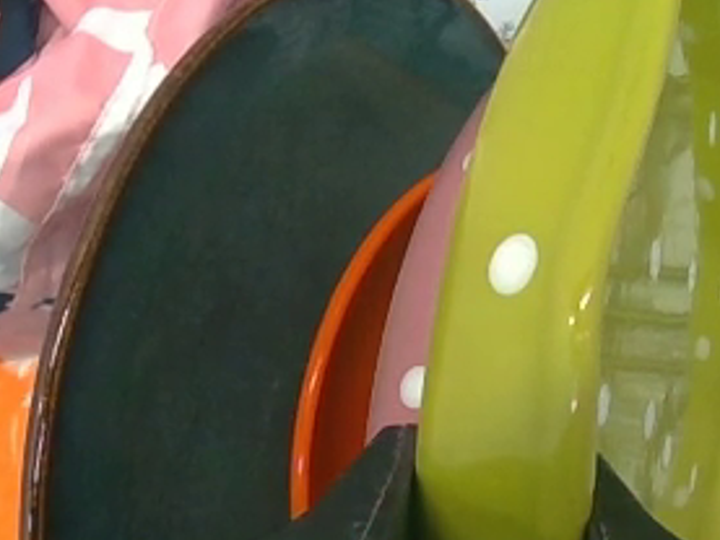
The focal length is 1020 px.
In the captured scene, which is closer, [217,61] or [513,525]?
[513,525]

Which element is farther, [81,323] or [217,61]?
[217,61]

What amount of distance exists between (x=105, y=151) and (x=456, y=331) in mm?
200

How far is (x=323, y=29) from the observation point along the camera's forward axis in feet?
0.688

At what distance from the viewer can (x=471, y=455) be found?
0.115 m

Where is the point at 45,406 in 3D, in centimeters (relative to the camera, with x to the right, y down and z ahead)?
(-4.7, 2.1, 16.1)

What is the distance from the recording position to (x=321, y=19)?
0.684 ft

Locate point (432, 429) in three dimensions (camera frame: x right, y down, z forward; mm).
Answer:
(9, 19, 118)

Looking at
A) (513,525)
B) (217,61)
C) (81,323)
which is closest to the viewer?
(513,525)

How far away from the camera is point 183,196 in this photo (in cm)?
18.1

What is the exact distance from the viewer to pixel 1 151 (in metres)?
0.287

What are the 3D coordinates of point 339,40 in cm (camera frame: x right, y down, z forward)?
(-0.4, -4.7, 21.5)

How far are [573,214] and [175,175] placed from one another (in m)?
0.090

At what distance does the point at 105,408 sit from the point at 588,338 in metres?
0.093

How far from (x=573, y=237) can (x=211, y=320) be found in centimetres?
10.0

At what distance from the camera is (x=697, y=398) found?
235 mm

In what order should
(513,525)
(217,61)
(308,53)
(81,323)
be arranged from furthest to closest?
(308,53)
(217,61)
(81,323)
(513,525)

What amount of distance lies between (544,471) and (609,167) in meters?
0.034

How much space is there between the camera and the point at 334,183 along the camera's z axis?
8.70 inches

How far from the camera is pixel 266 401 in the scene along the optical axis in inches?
8.34

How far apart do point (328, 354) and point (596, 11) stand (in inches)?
4.64

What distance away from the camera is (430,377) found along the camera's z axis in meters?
0.119
